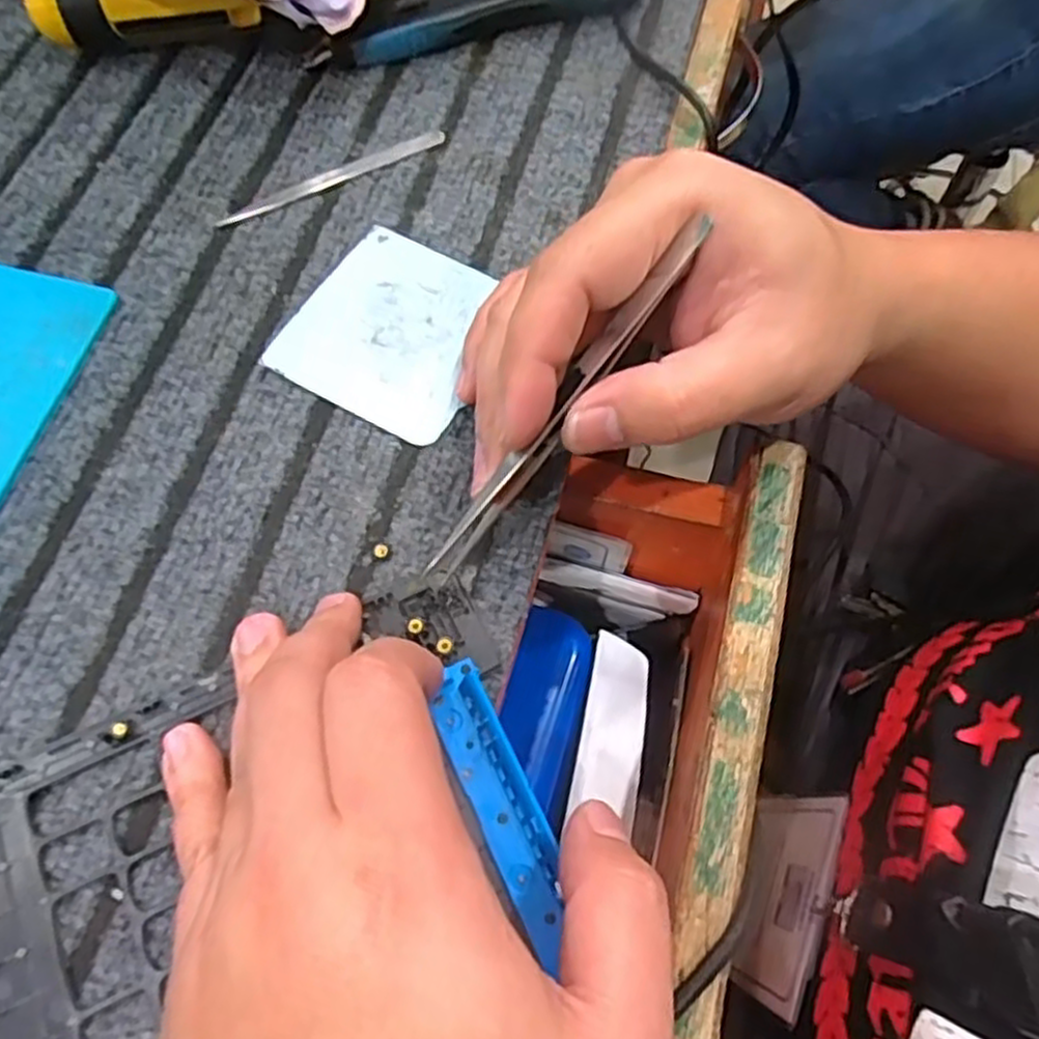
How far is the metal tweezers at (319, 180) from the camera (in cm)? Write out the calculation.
Opposite edges: (214, 225), (445, 135)
Real size across the view ~ 10.5 cm
Size in pixels = sqrt((445 - 214)**2 + (225 - 135)**2) = 248 px
Focal length ~ 800 px
Distance from the camera = focal length * real size / size in pixels = 800 * 10.5 / 248 = 33.9 cm
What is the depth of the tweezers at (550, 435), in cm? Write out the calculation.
Opposite edges: (705, 214), (429, 588)
Real size across the view ~ 13.6 cm
Size in pixels = sqrt((705 - 429)**2 + (588 - 214)**2) = 465 px
Distance from the camera = focal length * real size / size in pixels = 800 * 13.6 / 465 = 23.4 cm
